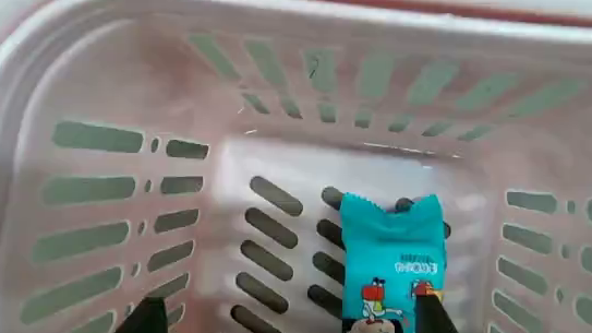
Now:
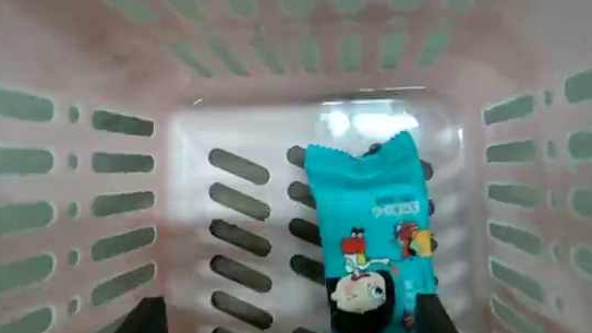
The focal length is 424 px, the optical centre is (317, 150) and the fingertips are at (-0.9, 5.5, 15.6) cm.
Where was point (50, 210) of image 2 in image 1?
[127, 227]
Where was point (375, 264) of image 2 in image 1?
[389, 313]
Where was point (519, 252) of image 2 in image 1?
[519, 328]
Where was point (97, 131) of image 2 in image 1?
[168, 157]
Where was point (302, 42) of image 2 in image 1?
[361, 110]
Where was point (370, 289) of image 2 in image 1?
out of view
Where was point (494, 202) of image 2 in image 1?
[502, 275]
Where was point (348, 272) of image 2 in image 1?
[364, 316]
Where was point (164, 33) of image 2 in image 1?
[244, 88]
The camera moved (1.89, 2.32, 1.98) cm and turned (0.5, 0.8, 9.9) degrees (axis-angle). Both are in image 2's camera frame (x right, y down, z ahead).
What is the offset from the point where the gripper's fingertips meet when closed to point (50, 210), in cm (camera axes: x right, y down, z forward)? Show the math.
In image 1: (127, 227)
Lens distortion: small
With the camera's turn undone = (127, 227) rotated by (-0.5, -0.8, -9.9) degrees = (136, 264)
Parallax in x = 136 − 50 = 86 px
Pixels from centre = 136 − 317 = -181 px
Depth = (focal length × move right − pixels from centre × move ahead) / parallax = (424 × 1.89 − (-181) × 1.98) / 86 = (801.36 − (-358.38)) / 86 = 1159.74 / 86 = 13.5 cm
Right of the camera = (x − centre x) × depth / focal length = (50 − 317) × 13.5 / 424 = -8.5 cm
Down from the camera = (y − centre y) × depth / focal length = (210 − 150) × 13.5 / 424 = 1.9 cm
Offset = (right, down, depth) − fingertips = (-8.5, 1.9, 13.5) − (-0.9, 5.5, 15.6) = (-7.6, -3.6, -2.1) cm
If I closed now, would that point be between the fingertips? no
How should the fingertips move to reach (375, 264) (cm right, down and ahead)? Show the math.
In image 1: (389, 313)
Lens distortion: small
With the camera's turn undone = (389, 313) rotated by (-0.5, -0.8, -9.9) degrees = (410, 302)
Parallax in y = 302 − 264 = 38 px
Pixels from centre = 302 − 150 = 152 px
Depth = (focal length × move down − pixels from centre × move ahead) / parallax = (424 × 2.32 − 152 × 1.98) / 38 = (983.68 − 300.96) / 38 = 682.72 / 38 = 18.0 cm
Right of the camera = (x − centre x) × depth / focal length = (375 − 317) × 18.0 / 424 = 2.5 cm
Down from the camera = (y − centre y) × depth / focal length = (264 − 150) × 18.0 / 424 = 4.8 cm
Offset = (right, down, depth) − fingertips = (2.5, 4.8, 18.0) − (-0.9, 5.5, 15.6) = (3.4, -0.7, 2.4) cm
If I closed now, would that point be between the fingertips? no
